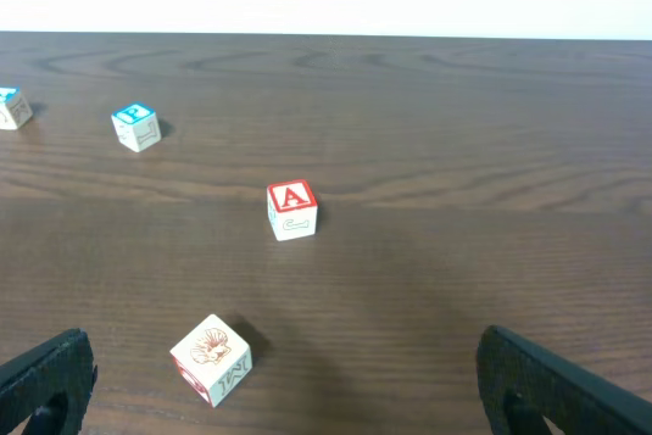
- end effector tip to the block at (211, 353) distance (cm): 12
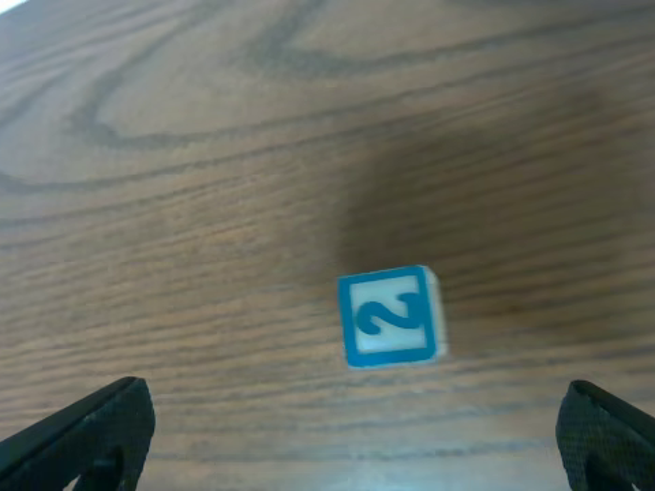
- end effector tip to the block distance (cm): 5
